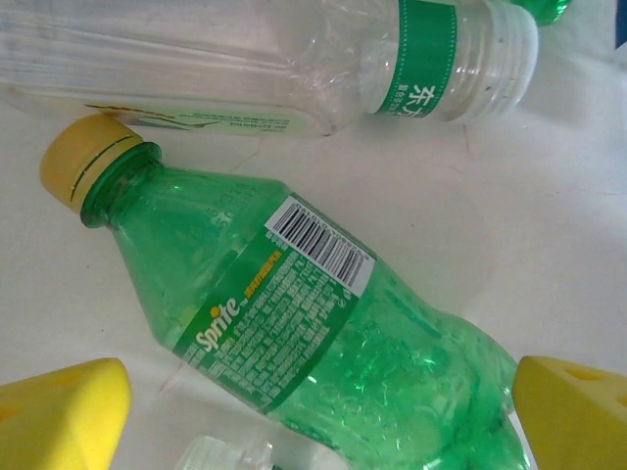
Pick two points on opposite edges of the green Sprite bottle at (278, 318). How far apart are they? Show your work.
Physical size ~ 5.4 cm
Edges: (227, 389), (344, 231)
Apparent size = sqrt((344 - 227)**2 + (389 - 231)**2) = 197 px
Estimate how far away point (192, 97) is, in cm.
10.8
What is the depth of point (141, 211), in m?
0.11
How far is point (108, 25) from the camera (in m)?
0.10
